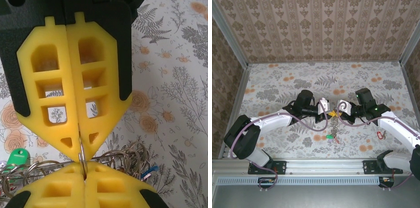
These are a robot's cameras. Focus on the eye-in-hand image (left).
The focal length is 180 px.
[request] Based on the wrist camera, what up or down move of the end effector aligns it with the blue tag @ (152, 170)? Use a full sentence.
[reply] Aligning the fingers with the blue tag @ (152, 170), as seen in the wrist camera, takes a vertical move of 11.2 cm down.
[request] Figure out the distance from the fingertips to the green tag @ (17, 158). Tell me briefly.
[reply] Distance from the fingertips to the green tag @ (17, 158): 15.8 cm.
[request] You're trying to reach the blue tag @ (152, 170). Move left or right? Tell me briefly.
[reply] The blue tag @ (152, 170) lies to the gripper's right.
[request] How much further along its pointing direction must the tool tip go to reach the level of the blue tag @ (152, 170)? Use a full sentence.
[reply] The axial distance from the jaws to the blue tag @ (152, 170) is 10.7 cm.
